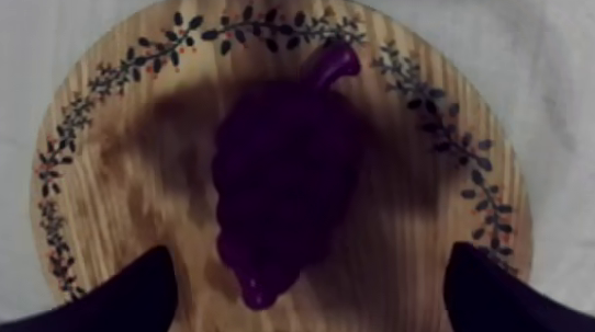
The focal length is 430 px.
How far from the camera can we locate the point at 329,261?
22.6 centimetres

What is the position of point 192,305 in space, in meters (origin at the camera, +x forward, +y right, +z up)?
(0.250, -0.066, -0.086)

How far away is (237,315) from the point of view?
247 mm

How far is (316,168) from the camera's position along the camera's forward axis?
0.556 feet

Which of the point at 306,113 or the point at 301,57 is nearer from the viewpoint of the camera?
the point at 306,113

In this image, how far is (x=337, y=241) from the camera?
222 millimetres

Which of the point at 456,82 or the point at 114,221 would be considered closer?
the point at 456,82

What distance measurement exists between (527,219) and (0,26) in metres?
0.34

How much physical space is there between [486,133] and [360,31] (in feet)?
0.25

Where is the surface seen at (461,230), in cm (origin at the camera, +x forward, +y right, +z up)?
(20.4, 8.3, -3.3)

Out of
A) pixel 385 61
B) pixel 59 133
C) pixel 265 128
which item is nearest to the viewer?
pixel 265 128

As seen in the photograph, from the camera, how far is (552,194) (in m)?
0.20

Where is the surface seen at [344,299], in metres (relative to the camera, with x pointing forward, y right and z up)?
(0.231, 0.026, -0.075)

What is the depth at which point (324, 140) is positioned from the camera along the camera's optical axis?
0.17m

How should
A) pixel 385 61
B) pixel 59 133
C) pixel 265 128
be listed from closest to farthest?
pixel 265 128, pixel 385 61, pixel 59 133

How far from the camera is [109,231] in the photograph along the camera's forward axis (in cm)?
24.5

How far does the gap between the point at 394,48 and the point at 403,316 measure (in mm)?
146

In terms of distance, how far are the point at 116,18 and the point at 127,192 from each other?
0.10 m

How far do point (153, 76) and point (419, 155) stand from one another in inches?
5.54

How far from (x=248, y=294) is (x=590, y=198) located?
7.55 inches

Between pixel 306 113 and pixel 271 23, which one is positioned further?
pixel 271 23

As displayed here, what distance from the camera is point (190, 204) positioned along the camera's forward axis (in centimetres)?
23.2

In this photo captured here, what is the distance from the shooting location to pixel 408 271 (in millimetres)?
218
